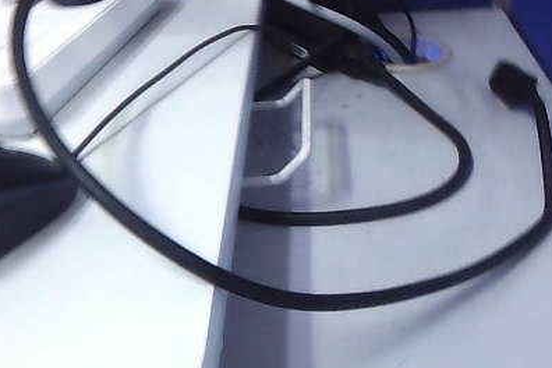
Determine the length of the black plug at pixel 513,84. A rough figure will do. approx. 3 centimetres
